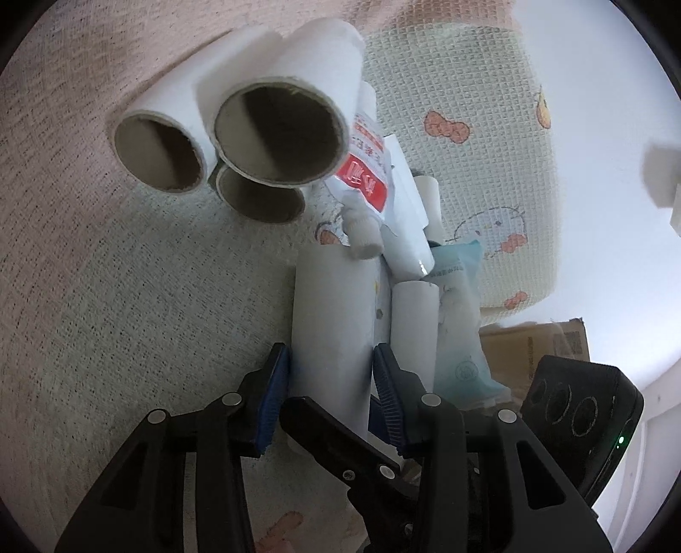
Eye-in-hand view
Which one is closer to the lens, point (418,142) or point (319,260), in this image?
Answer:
Point (319,260)
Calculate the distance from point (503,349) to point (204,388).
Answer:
Approx. 27.2 centimeters
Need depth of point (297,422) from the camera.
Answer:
Approx. 9.9 centimeters
